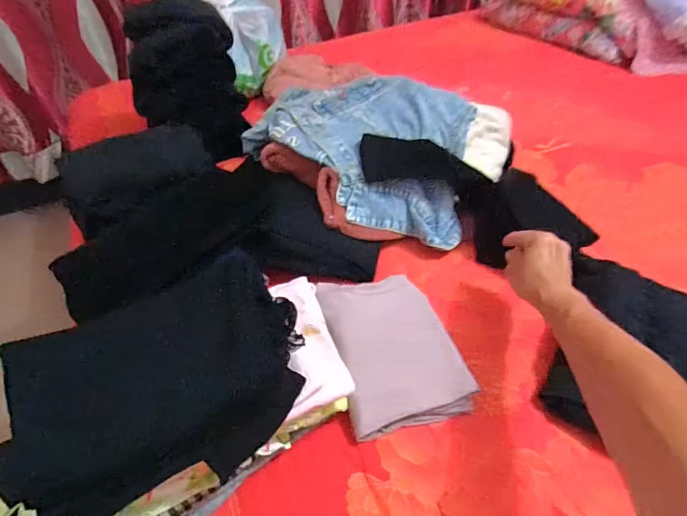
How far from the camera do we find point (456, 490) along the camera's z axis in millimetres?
414

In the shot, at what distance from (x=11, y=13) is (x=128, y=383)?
1404 mm

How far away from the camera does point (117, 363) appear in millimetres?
385

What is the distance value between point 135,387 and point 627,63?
1.490 m

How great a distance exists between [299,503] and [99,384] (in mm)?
221

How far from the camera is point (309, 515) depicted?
1.311ft

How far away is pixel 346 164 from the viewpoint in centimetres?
63.3

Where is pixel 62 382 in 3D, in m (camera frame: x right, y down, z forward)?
(-0.232, 0.102, 0.335)

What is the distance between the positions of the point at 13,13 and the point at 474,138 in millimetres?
1397

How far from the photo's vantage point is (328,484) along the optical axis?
16.51 inches

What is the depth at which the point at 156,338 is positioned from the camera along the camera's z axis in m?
0.432

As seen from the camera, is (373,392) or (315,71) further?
(315,71)

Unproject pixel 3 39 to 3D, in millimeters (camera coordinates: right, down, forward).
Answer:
(-1013, -649, 1208)

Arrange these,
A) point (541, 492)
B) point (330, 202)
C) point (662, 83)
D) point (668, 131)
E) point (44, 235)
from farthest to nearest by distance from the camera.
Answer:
point (44, 235), point (662, 83), point (668, 131), point (330, 202), point (541, 492)

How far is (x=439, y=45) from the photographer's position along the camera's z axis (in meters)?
1.336

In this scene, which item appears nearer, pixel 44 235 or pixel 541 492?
pixel 541 492

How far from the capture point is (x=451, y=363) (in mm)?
479

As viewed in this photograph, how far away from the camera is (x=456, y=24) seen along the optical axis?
1431 millimetres

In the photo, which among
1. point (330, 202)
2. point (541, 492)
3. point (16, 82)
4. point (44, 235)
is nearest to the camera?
point (541, 492)

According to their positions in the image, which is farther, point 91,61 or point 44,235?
point 44,235

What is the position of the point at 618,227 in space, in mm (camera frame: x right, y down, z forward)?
(466, -51, 703)

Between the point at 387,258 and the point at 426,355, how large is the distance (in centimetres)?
20.8

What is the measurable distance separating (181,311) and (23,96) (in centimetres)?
128.2
